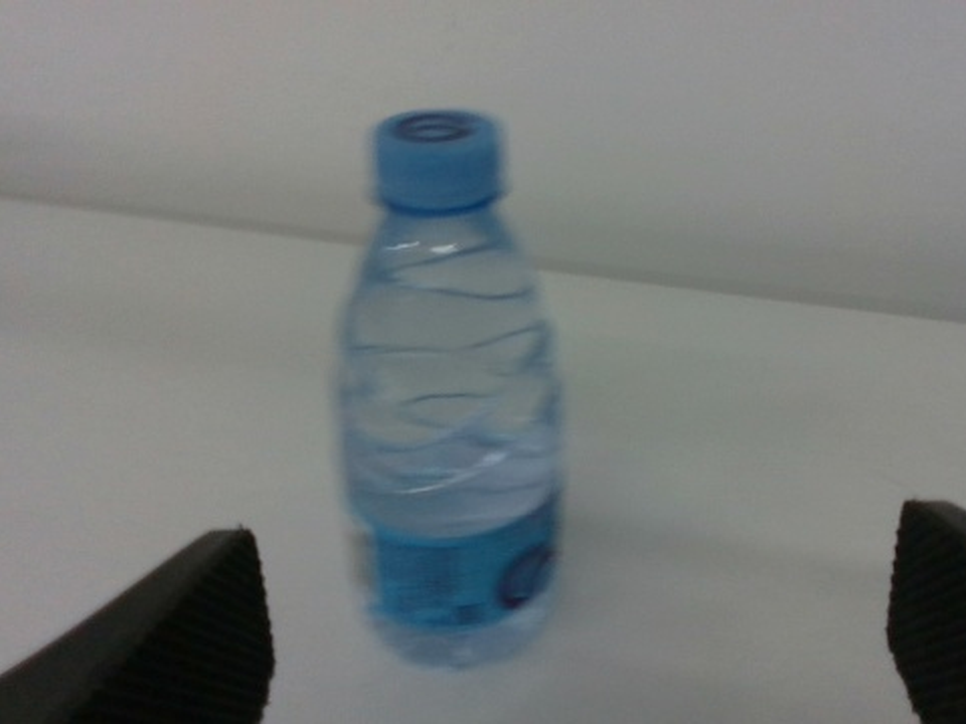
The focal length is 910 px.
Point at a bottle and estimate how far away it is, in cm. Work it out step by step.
Pixel: (461, 515)
Endpoints: (433, 110), (462, 667)
Apparent size = √((462 - 433)² + (667 - 110)²) = 558 px
Physical size ≈ 16.7 cm
Distance = focal length · physical size / apparent size = 910 · 16.7 / 558 = 27.2 cm
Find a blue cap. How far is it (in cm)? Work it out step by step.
Pixel: (435, 143)
Endpoints: (377, 160), (498, 160)
Apparent size = 498 - 377 = 121 px
Physical size ≈ 3.1 cm
Distance = focal length · physical size / apparent size = 910 · 3.1 / 121 = 23.3 cm
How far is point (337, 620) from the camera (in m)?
0.31
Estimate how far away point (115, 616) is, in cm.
9.7
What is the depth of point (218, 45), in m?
0.55
